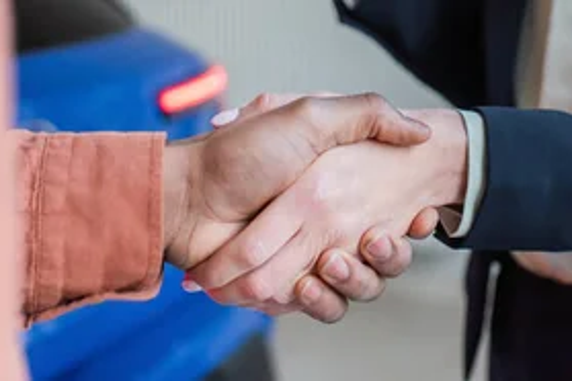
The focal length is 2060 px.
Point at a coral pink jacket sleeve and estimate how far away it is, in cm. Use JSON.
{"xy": [89, 218], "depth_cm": 121.9}
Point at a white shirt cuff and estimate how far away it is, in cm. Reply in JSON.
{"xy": [472, 179], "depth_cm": 126.4}
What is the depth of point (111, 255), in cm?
122.3
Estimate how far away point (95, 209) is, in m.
1.222
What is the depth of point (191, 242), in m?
1.292
